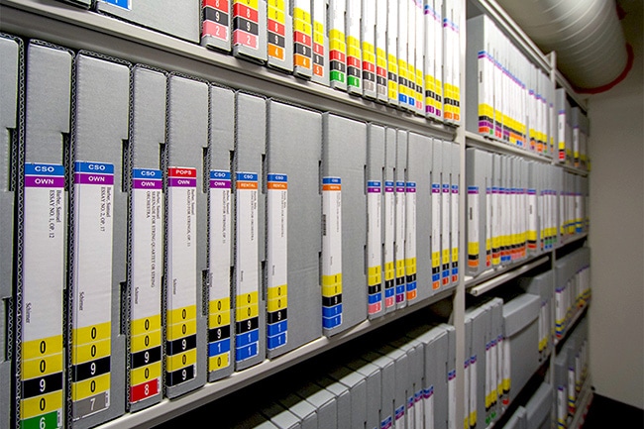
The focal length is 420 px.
How wide does the color-coded label @ column 91, row 288 measure?
42 millimeters
is the white label @ column 44, row 253 thinner than 80 millimeters across
Reply YES or NO.
YES
how long the color-coded label @ column 91, row 288 is?
276 millimeters
